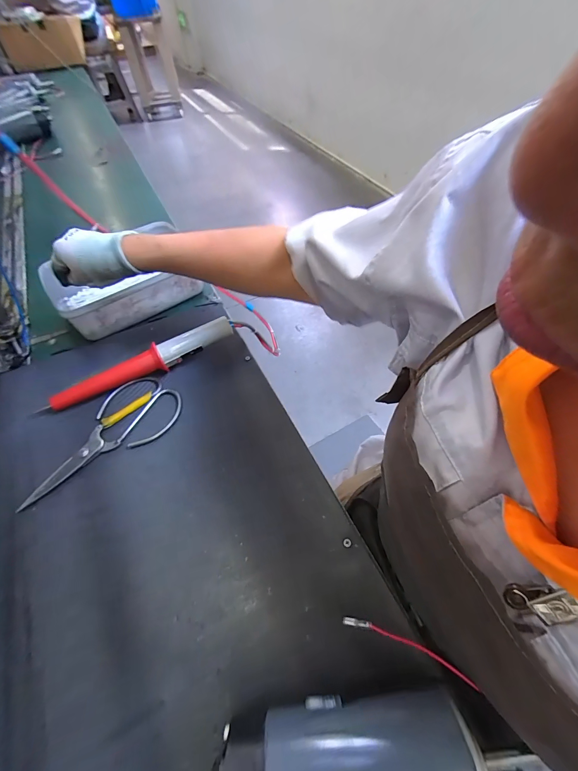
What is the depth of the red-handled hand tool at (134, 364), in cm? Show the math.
Opposite edges: (48, 400), (233, 329)
Physical size parallel to the image plane ≈ 27.3 cm
Size in the image = √((233 − 48)² + (400 − 329)²) = 198 px
Focal length ≈ 330 px
Depth = focal length × physical size / size in the image = 330 × 27.3 / 198 = 45.5 cm
